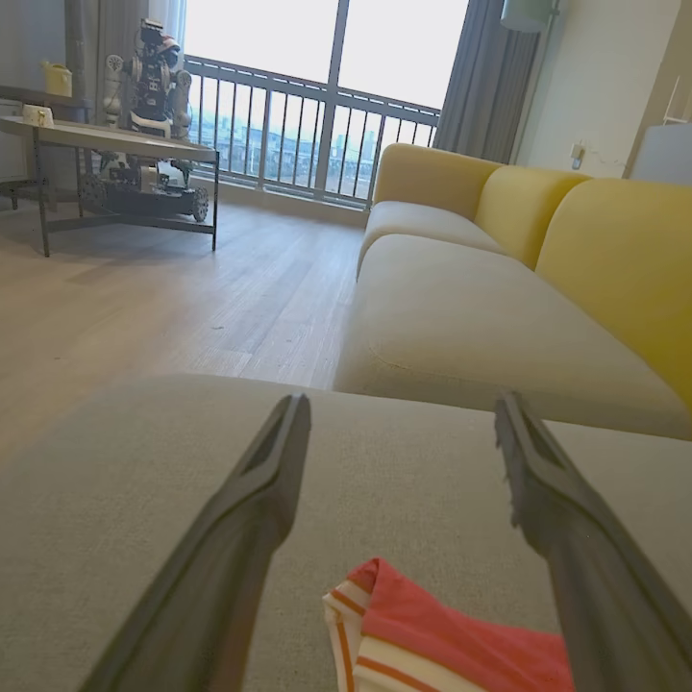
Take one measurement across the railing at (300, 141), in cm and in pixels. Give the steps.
Real size: about 83.0 cm
Edge pixels: (290, 192), (313, 82)
Size in the image = sqrt((313 - 290)^2 + (192 - 82)^2) = 112 px
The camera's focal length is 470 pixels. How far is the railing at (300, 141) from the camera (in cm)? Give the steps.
Depth = focal length * real size / size in the image = 470 * 83.0 / 112 = 348.3 cm
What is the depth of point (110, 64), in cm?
228.8
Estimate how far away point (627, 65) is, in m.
1.890
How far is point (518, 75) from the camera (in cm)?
330.4
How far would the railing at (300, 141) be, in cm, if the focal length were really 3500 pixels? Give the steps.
Depth = focal length * real size / size in the image = 3500 * 83.0 / 112 = 2593.8 cm
